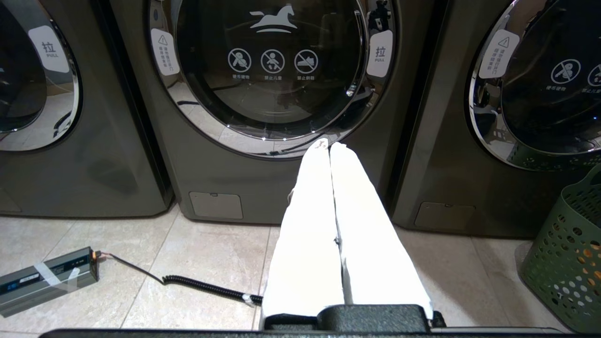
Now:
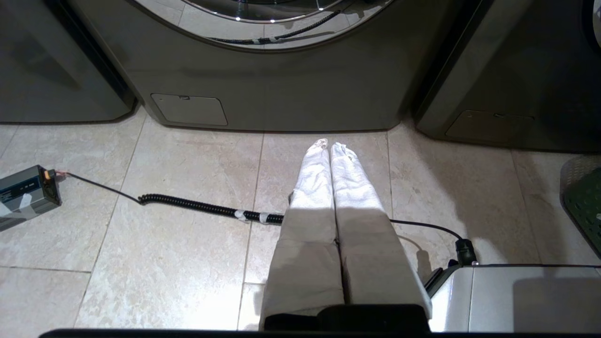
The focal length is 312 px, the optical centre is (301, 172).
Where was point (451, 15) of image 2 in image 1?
[395, 136]
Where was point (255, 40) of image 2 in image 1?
[268, 153]
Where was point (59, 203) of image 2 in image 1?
[97, 279]
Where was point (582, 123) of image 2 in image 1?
[513, 211]
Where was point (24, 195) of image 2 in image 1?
[74, 269]
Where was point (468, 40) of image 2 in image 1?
[411, 151]
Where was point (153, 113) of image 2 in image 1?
[186, 209]
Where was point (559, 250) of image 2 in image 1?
[526, 318]
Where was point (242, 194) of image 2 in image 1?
[251, 272]
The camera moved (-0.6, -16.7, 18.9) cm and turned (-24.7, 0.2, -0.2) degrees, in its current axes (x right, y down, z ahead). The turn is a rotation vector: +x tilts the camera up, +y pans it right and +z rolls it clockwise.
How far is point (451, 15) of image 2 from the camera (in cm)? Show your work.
In image 1: (395, 136)
Lens distortion: small
Without the rotation = (395, 136) rotated by (24.7, -0.2, 0.2) degrees = (409, -17)
Disparity in x = 409 − 451 = -42 px
Pixels from centre = 409 − 301 = 108 px
Depth = (focal length × move right − pixels from centre × move ahead) ÷ disparity = (312 × (-0.6) − 108 × 18.9) ÷ (-42) = (-187.2 − 2041.2) ÷ (-42) = -2228.4 ÷ (-42) = 53.1 cm
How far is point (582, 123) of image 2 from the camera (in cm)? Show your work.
In image 1: (513, 211)
Lens distortion: small
Without the rotation = (513, 211) rotated by (24.7, -0.2, 0.2) degrees = (520, 74)
Disparity in x = 520 − 582 = -62 px
Pixels from centre = 520 − 301 = 219 px
Depth = (focal length × move right − pixels from centre × move ahead) ÷ disparity = (312 × (-0.6) − 219 × 18.9) ÷ (-62) = (-187.2 − 4139.1) ÷ (-62) = -4326.3 ÷ (-62) = 69.8 cm
